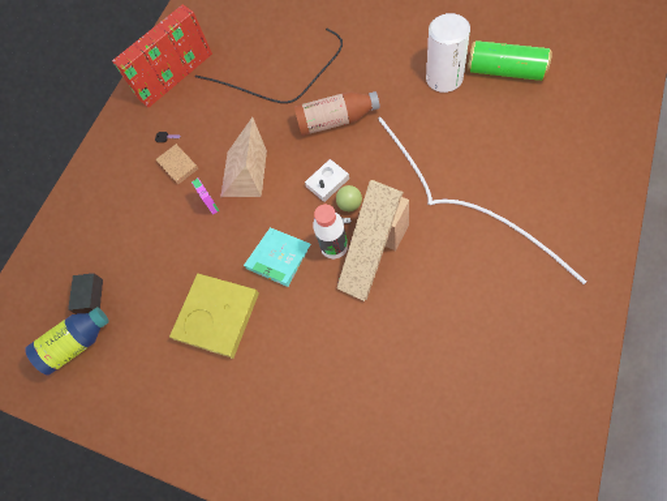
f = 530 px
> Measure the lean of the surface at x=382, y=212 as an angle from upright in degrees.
47 deg
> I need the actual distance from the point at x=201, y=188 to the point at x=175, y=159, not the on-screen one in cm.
12.5 centimetres
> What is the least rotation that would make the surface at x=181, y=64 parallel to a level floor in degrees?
90 deg
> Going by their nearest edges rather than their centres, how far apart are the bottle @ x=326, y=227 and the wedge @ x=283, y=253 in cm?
1.6 centimetres
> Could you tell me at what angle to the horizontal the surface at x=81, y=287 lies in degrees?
0 deg
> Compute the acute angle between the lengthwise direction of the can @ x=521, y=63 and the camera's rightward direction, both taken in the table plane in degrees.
15 deg
